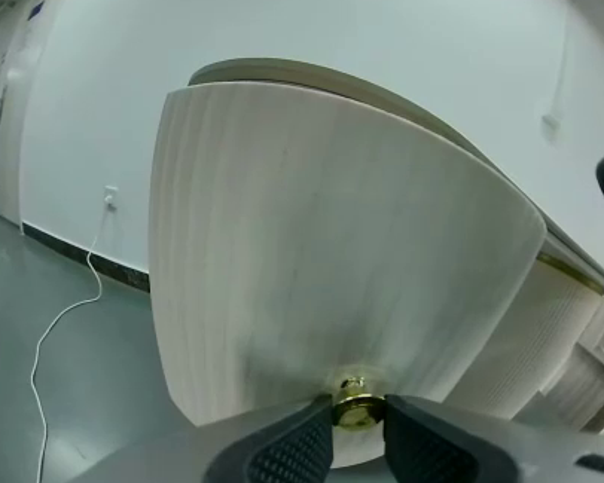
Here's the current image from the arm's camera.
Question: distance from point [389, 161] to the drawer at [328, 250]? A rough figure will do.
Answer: Around 5cm

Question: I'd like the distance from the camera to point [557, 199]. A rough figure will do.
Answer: Around 62cm

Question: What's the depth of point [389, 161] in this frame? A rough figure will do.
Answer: Around 9cm

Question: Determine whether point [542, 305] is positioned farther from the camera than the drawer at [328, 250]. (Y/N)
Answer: Y

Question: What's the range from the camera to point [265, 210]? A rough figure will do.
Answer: Around 11cm

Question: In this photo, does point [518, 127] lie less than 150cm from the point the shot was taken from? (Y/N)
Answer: Y

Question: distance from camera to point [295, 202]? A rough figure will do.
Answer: Around 10cm

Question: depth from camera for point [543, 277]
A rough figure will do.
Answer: Around 35cm

